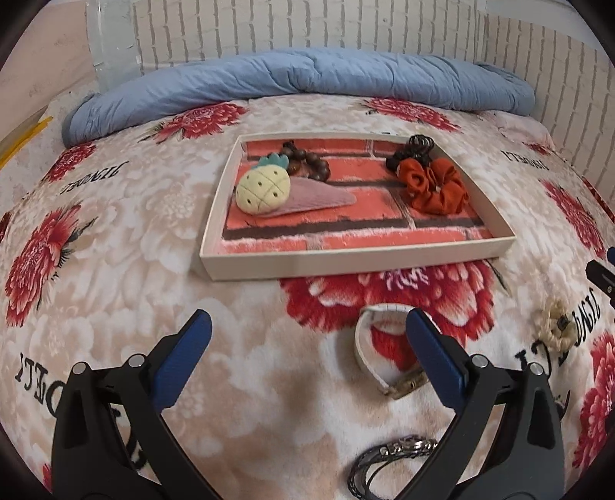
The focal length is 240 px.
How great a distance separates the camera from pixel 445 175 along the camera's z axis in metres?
0.263

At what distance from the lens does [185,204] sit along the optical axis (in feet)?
0.873

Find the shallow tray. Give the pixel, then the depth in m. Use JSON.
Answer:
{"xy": [346, 264], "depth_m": 0.192}

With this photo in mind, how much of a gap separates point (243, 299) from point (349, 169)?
0.231 m

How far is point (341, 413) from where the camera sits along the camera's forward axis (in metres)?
0.131

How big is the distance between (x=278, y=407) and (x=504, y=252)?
0.286m

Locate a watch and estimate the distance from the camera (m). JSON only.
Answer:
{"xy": [378, 356], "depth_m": 0.160}

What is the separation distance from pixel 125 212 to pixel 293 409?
1.074 ft

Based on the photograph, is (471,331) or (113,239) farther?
(113,239)

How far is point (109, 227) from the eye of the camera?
24.7cm

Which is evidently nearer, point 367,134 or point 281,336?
point 281,336

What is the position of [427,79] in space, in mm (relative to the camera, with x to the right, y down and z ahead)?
(407, -562, 585)

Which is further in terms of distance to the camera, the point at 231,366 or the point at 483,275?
the point at 483,275

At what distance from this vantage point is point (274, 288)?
200 millimetres

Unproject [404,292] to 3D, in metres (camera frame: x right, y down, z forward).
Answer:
(0.087, 0.042, 0.198)

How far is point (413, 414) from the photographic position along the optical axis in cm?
12.6

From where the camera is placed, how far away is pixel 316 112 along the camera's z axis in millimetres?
501

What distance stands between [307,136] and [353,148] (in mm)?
77

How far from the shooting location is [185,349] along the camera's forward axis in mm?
84
